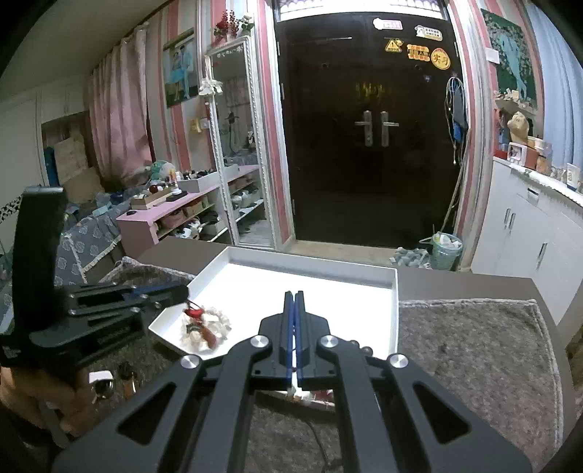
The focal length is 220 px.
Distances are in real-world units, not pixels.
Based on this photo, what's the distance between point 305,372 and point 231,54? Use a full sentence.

A string stretched from point 305,372 to point 231,54 would measure 1841 millimetres.

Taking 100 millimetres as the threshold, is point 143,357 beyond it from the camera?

Yes.

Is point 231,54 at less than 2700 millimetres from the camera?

Yes.

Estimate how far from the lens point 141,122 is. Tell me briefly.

The camera sees point 141,122 at a depth of 1676 millimetres.

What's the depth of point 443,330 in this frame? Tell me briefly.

The scene depth at point 443,330 is 256 millimetres.

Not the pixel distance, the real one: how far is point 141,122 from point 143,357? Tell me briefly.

The 3D distance between point 141,122 and point 143,357 comes to 2379 millimetres.

